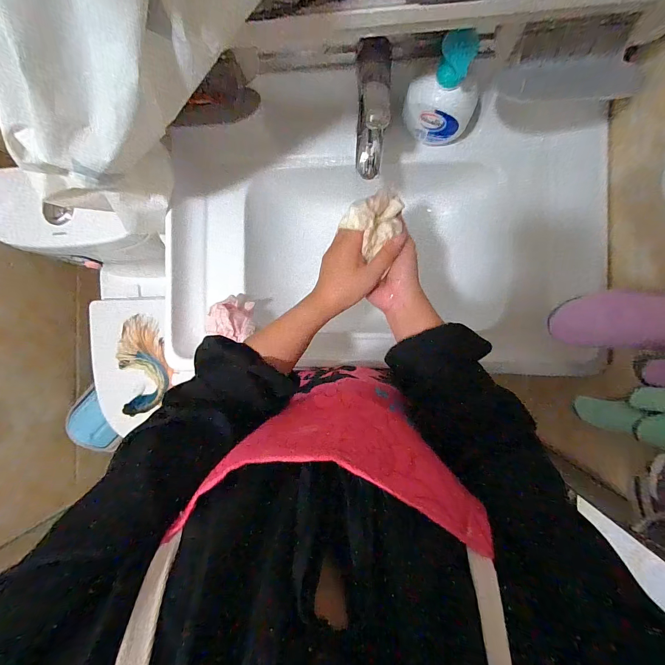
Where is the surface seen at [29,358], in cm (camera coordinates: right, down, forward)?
(-94.5, 8.1, 101.8)

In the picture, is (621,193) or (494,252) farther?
(494,252)

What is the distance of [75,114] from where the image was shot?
315mm

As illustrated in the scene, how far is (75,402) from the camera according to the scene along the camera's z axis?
117.8cm

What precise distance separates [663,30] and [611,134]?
117 millimetres

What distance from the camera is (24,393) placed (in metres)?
1.01

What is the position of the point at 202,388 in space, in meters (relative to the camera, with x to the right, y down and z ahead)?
(-0.133, 0.058, 0.334)

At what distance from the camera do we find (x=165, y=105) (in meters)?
0.33

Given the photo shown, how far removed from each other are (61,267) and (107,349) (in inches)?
16.45

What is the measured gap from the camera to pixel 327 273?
39.9 centimetres

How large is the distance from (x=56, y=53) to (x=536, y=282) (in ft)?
2.13

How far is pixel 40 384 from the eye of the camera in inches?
41.78

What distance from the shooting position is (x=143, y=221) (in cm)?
54.8

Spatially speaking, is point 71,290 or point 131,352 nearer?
point 131,352

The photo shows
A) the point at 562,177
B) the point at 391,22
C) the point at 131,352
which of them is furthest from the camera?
the point at 131,352

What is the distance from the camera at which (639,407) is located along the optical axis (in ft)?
1.14

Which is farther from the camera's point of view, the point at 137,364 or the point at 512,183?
the point at 137,364

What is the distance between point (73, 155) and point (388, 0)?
0.35 meters

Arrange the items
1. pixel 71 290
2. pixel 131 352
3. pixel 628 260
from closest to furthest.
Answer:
1. pixel 628 260
2. pixel 131 352
3. pixel 71 290

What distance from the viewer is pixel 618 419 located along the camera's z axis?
36.9cm

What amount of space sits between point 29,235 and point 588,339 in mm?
1022

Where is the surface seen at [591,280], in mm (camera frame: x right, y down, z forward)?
(400, -80, 504)

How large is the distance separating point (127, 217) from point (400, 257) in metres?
0.45
